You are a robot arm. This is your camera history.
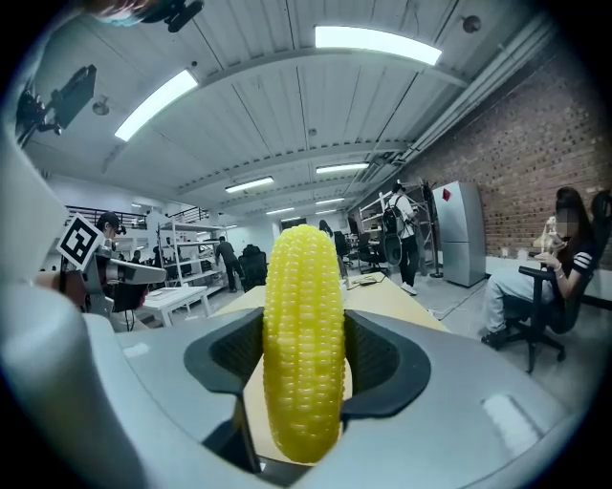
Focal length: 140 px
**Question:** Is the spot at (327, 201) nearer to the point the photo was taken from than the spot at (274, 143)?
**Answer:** no

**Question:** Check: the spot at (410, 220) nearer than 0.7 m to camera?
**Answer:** no

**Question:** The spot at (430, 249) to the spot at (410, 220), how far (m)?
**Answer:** 1.50

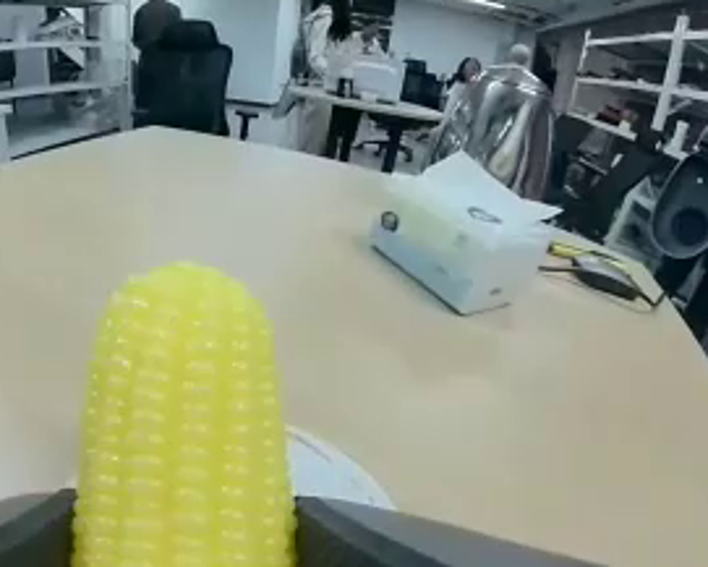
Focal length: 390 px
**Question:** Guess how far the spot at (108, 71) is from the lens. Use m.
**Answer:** 3.10

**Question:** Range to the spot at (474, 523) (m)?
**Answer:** 0.19

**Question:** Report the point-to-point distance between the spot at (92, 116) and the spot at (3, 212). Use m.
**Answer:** 3.66

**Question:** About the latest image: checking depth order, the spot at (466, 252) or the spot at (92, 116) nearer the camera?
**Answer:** spot at (466, 252)

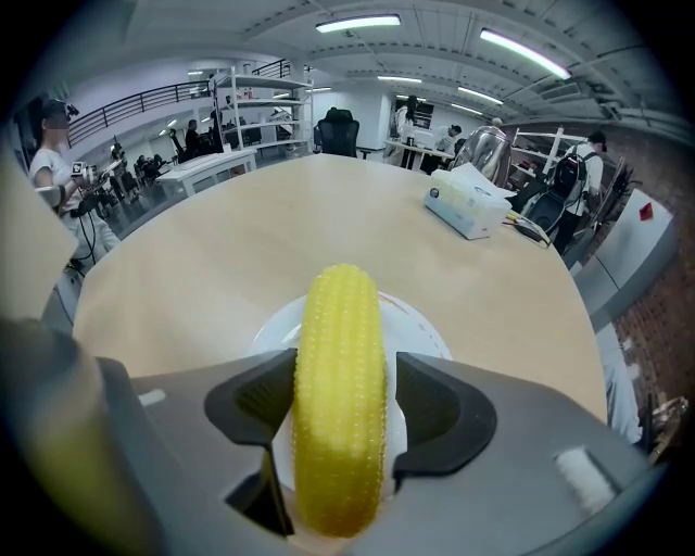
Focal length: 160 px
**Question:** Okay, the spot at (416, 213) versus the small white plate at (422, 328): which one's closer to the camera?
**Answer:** small white plate at (422, 328)

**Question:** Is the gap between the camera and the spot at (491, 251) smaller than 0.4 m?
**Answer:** yes

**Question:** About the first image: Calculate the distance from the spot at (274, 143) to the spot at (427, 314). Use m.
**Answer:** 2.91

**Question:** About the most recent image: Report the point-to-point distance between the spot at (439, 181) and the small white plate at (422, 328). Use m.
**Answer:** 0.27

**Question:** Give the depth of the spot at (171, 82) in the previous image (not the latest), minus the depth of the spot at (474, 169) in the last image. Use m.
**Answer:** 1.61

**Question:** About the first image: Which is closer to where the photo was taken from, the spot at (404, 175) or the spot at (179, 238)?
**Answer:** spot at (179, 238)

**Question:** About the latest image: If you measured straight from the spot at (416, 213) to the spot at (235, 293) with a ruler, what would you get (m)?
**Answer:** 0.31

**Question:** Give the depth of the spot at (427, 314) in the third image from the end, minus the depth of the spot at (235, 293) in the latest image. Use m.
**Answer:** 0.23

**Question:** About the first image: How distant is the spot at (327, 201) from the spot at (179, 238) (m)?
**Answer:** 4.39

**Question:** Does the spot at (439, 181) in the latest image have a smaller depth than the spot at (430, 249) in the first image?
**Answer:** yes

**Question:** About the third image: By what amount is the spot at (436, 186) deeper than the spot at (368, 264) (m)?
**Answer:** 0.08

